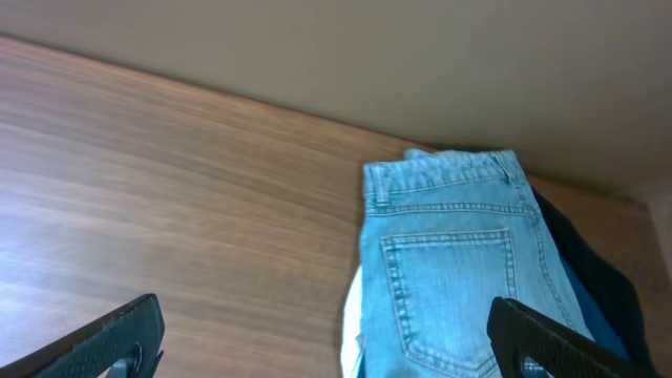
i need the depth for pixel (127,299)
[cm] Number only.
29
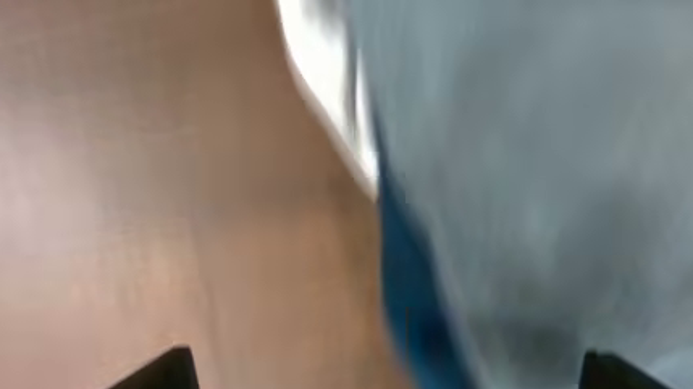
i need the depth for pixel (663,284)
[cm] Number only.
14
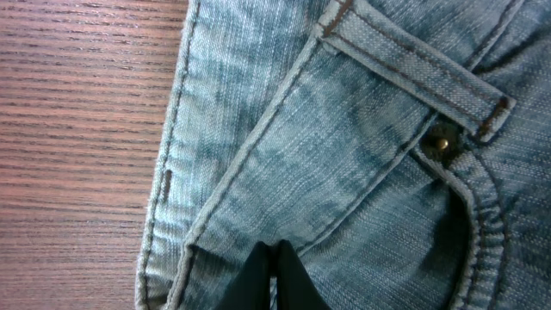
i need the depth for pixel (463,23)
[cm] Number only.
7
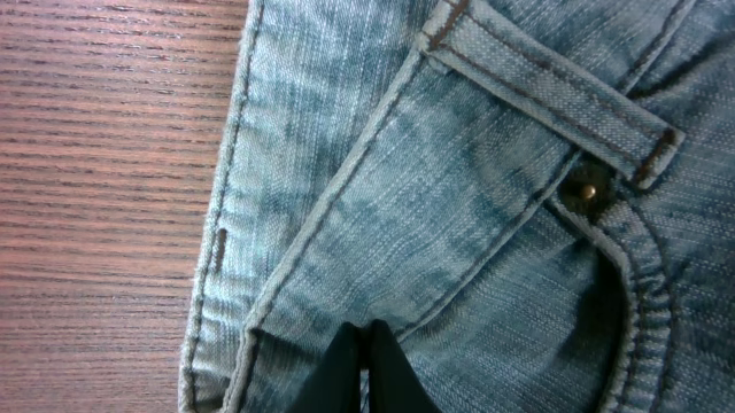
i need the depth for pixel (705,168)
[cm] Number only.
8
